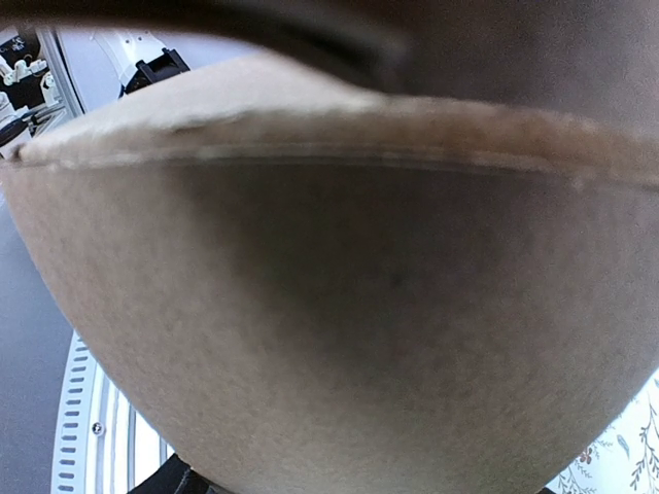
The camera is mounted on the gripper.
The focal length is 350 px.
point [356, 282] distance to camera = 3.6 cm
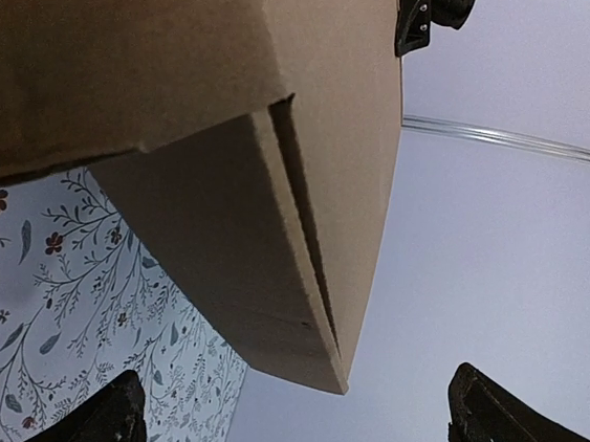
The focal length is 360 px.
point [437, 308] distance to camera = 72.8 cm
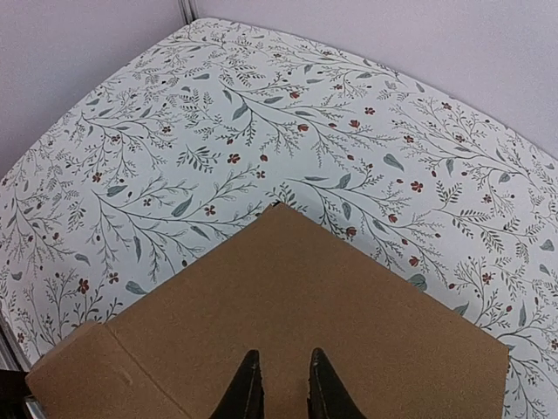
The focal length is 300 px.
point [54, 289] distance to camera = 29.1 cm
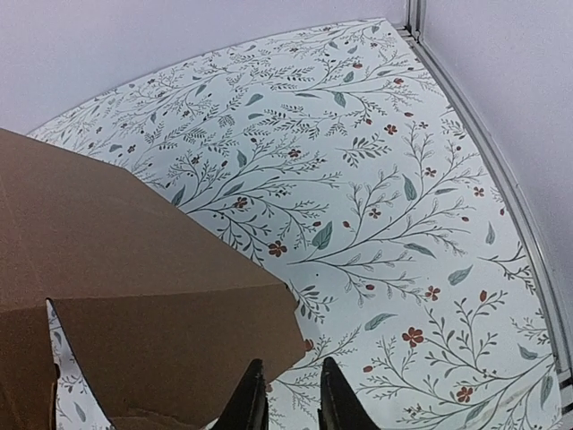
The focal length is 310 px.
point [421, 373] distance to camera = 23.0 cm
